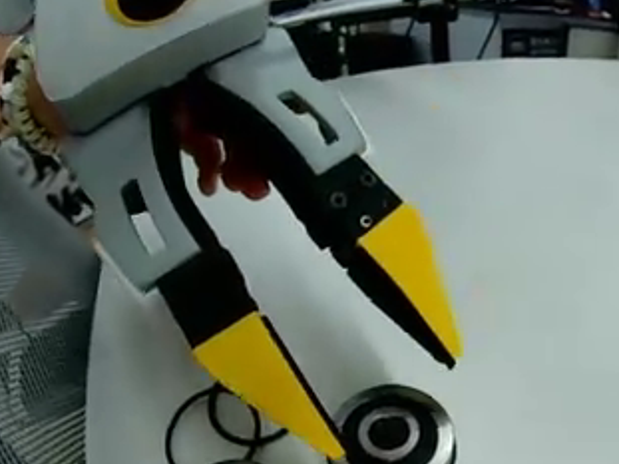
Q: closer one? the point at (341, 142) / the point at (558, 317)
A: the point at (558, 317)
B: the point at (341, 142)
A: B
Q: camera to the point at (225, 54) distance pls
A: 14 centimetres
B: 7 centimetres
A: A
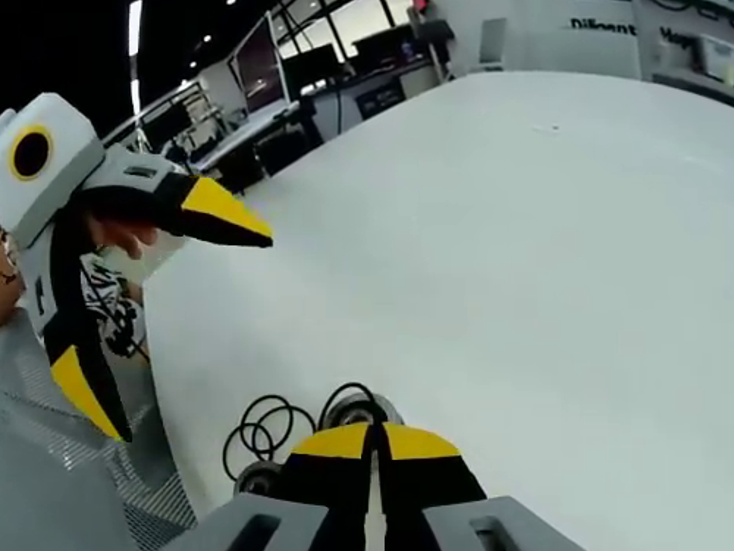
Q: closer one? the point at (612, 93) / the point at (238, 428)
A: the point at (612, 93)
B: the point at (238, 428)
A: B
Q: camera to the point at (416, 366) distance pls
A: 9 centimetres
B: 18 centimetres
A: B
